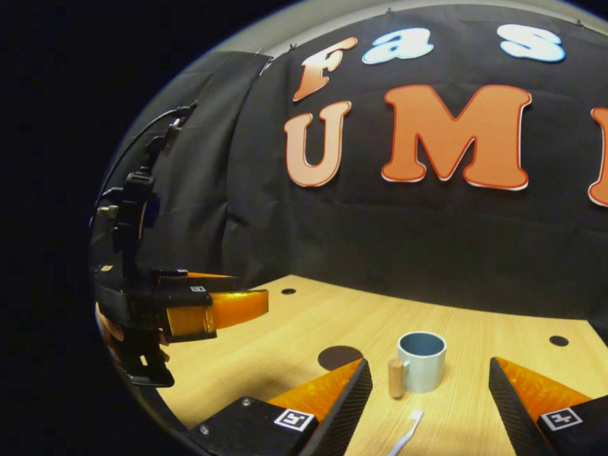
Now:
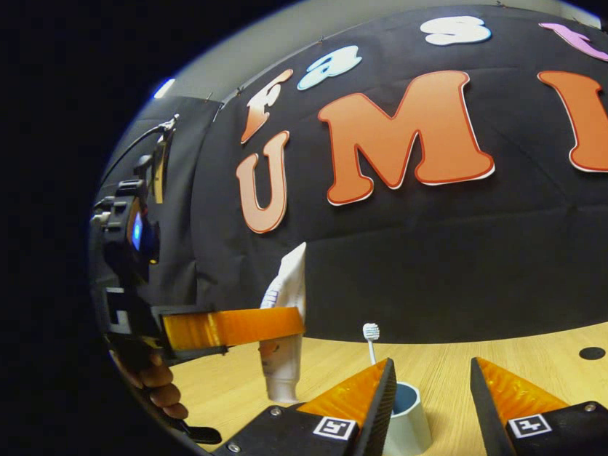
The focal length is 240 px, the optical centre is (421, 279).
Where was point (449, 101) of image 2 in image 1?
[508, 118]
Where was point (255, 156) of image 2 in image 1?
[309, 116]
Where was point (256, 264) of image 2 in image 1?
[290, 211]
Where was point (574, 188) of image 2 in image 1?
[583, 214]
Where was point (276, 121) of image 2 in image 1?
[336, 88]
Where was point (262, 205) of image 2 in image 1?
[311, 162]
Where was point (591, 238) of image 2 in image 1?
[583, 254]
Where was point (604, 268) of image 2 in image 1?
[586, 277]
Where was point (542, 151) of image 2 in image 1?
[568, 180]
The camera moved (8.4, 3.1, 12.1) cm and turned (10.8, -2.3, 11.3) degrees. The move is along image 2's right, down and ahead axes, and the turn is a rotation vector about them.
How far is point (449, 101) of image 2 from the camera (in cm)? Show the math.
In image 1: (508, 118)
Lens distortion: too large to triangulate
Estimated depth ≈ 33.9 cm
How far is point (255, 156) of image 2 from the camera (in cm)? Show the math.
In image 1: (309, 116)
Lens distortion: too large to triangulate
Estimated depth ≈ 52.3 cm
